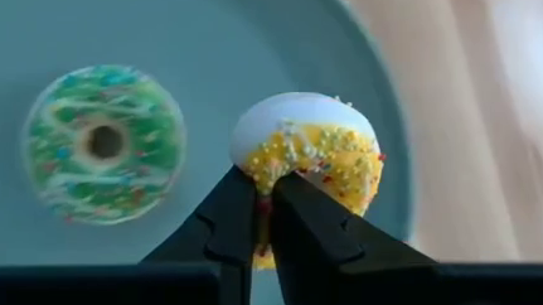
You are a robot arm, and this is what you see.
What width must the gripper clear to close on the green mini donut located at (105, 126) in centimetres? No need to be exact. Leave out the unit.
Answer: 5
Who's farther from the camera here, the green mini donut located at (105, 126) or the yellow mini donut located at (302, 132)?
Answer: green mini donut
